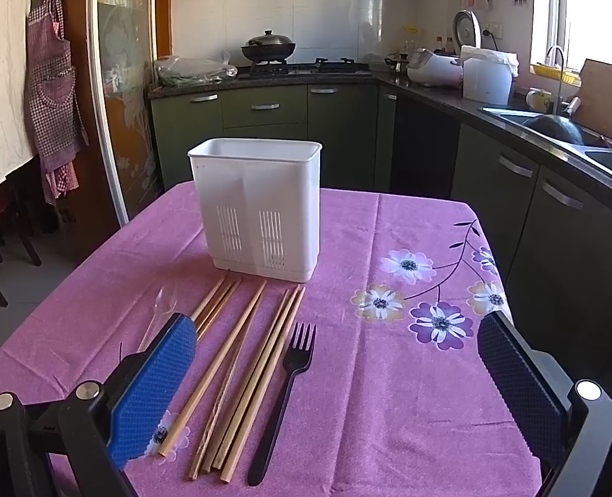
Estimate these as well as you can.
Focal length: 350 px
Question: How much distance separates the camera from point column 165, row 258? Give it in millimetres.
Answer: 469 millimetres.

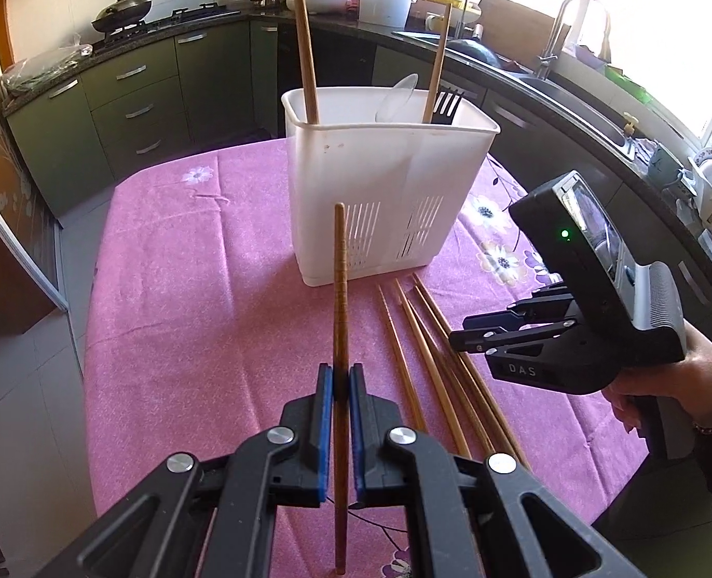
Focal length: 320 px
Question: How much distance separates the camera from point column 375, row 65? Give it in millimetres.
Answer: 854 millimetres.

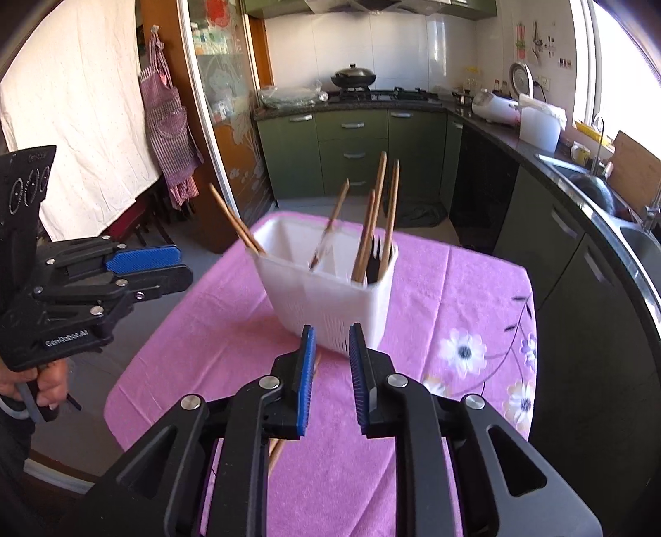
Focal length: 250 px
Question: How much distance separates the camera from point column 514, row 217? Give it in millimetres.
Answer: 759 millimetres.

